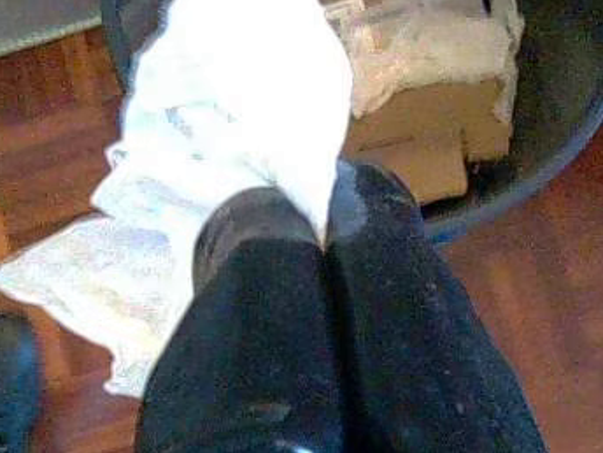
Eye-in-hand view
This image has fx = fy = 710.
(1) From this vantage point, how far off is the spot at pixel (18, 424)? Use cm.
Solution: 62.0 cm.
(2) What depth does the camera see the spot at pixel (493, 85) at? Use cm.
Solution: 47.2 cm.
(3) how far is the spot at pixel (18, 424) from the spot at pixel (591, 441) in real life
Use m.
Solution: 0.517 m.
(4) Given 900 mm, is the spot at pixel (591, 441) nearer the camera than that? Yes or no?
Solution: Yes.
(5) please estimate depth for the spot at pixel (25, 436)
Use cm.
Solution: 63.0 cm.
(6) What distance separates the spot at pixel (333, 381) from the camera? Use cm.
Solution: 5.7 cm.
